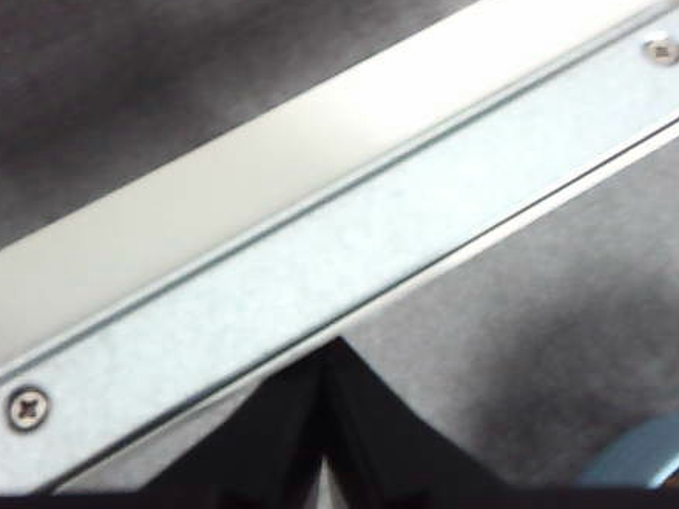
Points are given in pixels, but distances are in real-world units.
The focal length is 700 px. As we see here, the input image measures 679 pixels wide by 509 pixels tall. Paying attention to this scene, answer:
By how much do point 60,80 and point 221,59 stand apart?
48 mm

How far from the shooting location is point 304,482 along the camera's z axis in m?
0.10

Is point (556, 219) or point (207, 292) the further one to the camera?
point (556, 219)

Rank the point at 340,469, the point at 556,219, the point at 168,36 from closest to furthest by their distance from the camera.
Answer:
the point at 340,469 → the point at 168,36 → the point at 556,219

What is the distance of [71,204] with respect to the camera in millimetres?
206

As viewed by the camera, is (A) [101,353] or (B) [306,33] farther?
(B) [306,33]

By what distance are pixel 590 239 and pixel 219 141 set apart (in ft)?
0.53

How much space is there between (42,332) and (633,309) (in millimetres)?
199

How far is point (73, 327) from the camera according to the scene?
0.368 ft

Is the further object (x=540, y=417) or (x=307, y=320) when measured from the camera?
(x=540, y=417)

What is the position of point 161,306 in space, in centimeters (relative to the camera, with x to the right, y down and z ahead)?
(-2.7, 0.8, 10.8)

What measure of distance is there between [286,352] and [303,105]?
4.3 centimetres

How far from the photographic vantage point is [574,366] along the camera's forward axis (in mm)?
242

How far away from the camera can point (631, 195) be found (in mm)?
243

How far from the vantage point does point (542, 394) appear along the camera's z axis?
0.24 m

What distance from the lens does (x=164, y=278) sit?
11.3 cm

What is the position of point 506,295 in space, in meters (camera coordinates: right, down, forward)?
(0.056, 0.013, 0.236)

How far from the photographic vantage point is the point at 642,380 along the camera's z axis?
0.811 feet

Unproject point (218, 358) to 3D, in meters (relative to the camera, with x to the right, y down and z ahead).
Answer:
(-0.018, 0.016, 0.107)

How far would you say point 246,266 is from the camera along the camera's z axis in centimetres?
11.0

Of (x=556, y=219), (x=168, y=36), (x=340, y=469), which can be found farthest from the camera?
(x=556, y=219)

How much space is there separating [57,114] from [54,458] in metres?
0.13

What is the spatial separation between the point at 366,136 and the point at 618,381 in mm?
167
